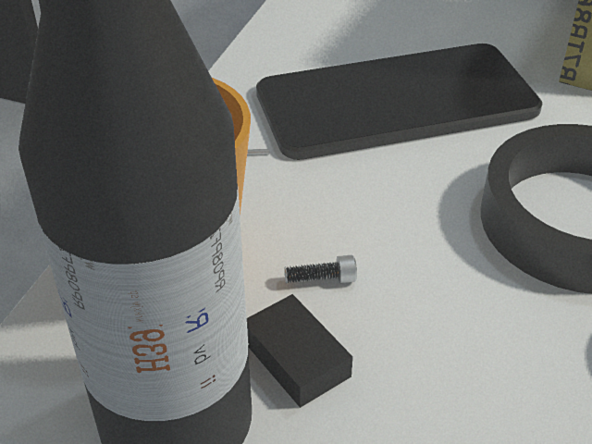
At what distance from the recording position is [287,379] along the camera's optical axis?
33.6cm

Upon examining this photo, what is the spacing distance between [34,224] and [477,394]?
56.26 inches

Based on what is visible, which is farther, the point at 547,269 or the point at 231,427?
the point at 547,269

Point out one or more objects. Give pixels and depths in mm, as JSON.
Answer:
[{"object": "bolt", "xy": [325, 271], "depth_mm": 380}, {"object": "phone", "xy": [394, 100], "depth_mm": 477}]

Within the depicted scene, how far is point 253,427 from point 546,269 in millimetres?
150

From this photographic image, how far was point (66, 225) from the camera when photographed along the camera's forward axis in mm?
229

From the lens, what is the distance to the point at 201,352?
0.269 m

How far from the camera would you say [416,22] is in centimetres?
55.6

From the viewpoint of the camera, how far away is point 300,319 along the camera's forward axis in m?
0.353

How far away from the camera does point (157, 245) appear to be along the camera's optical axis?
9.13 inches

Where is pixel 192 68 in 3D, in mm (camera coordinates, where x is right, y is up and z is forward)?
(-27, 40, 221)

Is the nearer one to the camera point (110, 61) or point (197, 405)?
point (110, 61)

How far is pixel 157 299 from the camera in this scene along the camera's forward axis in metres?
0.245

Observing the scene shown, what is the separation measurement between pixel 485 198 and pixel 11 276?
129.4cm

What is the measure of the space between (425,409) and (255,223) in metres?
0.129

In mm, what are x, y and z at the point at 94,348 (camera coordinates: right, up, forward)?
(-63, -39, 266)

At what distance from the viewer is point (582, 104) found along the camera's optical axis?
488mm

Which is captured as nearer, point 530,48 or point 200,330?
point 200,330
